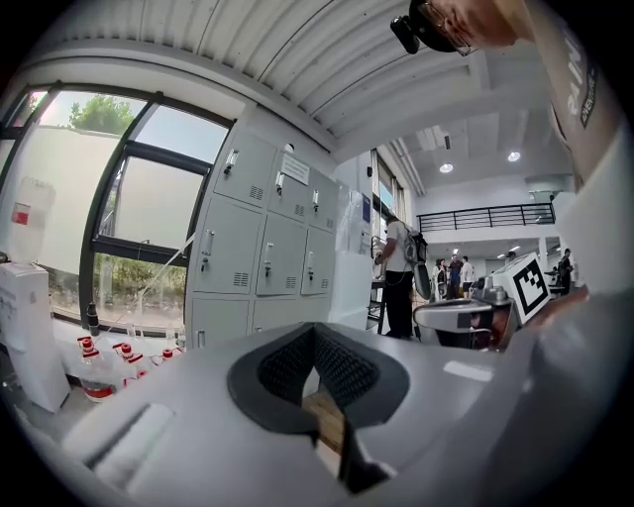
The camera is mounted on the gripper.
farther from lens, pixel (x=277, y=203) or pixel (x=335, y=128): Pixel (x=335, y=128).
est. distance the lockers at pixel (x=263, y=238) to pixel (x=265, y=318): 43.2 cm.
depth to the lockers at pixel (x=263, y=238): 75.6 cm.
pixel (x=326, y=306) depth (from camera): 108.0 cm.
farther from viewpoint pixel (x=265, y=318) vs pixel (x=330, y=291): Pixel (x=330, y=291).
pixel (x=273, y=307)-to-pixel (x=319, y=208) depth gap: 27.7 cm.
